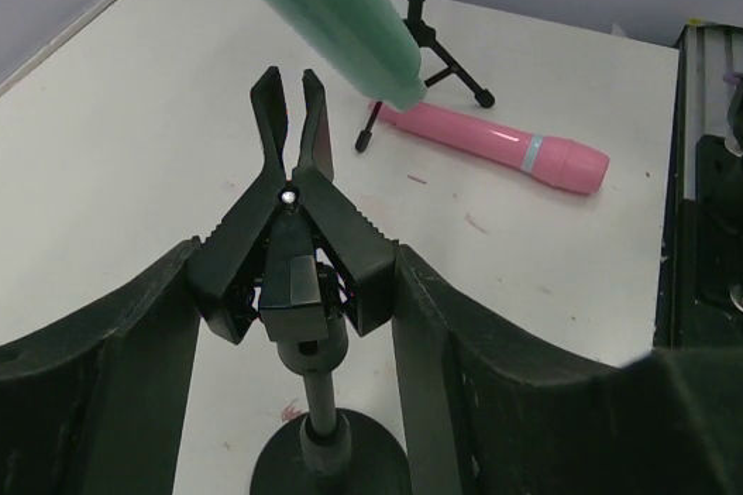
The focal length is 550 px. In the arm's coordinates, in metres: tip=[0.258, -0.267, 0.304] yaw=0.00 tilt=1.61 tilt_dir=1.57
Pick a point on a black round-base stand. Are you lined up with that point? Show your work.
Black round-base stand: at (371, 491)
Spot straight below the gripper: (297, 258)
Error right in the picture ≈ 0.026 m
Error up in the picture ≈ 0.006 m, after correcting for the viewing angle (in raw pixels, the point is below the landing spot)
Picture right, in the arm's axes = (cos(yaw), sin(yaw)) = (cos(0.00), sin(0.00)) = (1.000, 0.000)
Picture up, in the arm's axes = (-sin(yaw), cos(yaw)) = (0.000, 1.000)
Move = error right × picture right + error up × picture up = 0.026 × (1.000, 0.000) + 0.006 × (0.000, 1.000) = (0.026, 0.006) m
Goal = tip + move = (0.258, -0.267) + (0.026, 0.006) = (0.284, -0.261) m
Length of the move = √(0.026² + 0.006²) = 0.027 m
Lined up (within 0.02 m)? 0.027 ≥ 0.02, so no
